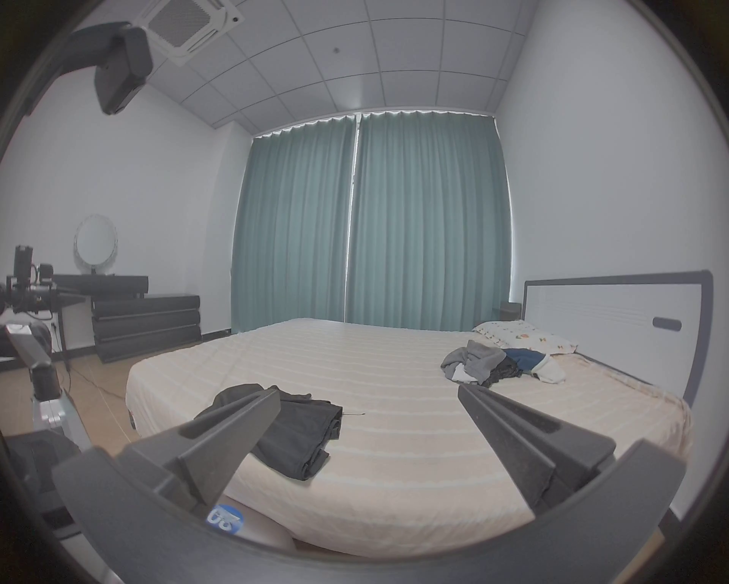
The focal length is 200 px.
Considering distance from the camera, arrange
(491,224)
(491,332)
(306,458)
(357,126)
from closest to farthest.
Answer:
(306,458)
(491,332)
(491,224)
(357,126)

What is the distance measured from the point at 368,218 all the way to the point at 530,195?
1.55 metres

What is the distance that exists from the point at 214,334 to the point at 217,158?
7.427 ft

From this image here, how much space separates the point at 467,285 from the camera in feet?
5.91

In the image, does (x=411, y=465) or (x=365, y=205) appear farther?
(x=365, y=205)

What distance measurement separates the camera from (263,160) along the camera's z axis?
224.2cm

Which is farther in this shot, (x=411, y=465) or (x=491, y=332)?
(x=491, y=332)

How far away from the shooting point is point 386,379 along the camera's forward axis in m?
0.68

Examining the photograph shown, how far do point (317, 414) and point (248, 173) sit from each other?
123.05 inches

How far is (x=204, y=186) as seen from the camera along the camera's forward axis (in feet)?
6.20

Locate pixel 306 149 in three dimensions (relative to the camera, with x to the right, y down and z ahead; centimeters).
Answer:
(-72.9, -180.8, 210.3)

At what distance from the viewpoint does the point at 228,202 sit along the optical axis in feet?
7.02

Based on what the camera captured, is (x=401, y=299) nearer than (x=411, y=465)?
No

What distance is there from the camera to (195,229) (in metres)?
1.91

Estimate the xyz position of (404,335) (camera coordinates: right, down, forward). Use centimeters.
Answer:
(29.8, 30.8, 140.8)

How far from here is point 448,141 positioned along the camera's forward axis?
5.736 ft

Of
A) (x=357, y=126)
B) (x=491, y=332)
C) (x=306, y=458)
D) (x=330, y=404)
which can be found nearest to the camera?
(x=306, y=458)

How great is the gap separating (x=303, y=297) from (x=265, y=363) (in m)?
1.48

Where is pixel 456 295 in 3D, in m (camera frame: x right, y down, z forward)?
(0.906, 0.027, 1.828)

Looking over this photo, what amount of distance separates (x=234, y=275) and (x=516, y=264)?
3.30m

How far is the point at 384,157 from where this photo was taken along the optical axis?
1906mm

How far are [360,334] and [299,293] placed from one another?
1105mm

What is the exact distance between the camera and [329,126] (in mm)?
2029
